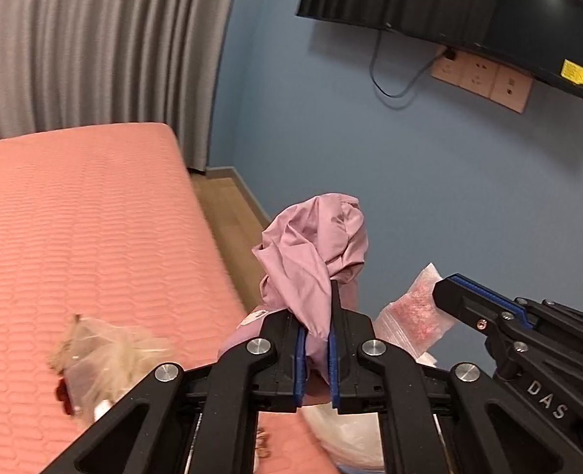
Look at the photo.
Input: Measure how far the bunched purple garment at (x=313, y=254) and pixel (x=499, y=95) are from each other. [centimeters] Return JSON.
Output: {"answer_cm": 59.5}
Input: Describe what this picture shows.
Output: A black gripper is in front of a bunched pink cloth, with a salmon-coloured covered surface on the left, a blue-grey wall on the right and grey curtains in the background.
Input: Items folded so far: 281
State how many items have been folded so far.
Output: 281 items
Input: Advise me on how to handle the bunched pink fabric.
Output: Grip it gently and lift it slowly so it doesn't snag or slip.
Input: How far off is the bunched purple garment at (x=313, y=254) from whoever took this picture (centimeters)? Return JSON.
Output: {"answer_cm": 12.2}
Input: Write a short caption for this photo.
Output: A black gripper holds up a crumpled pink cloth beside a bed-like surface.
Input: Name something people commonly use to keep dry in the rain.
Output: An umbrella
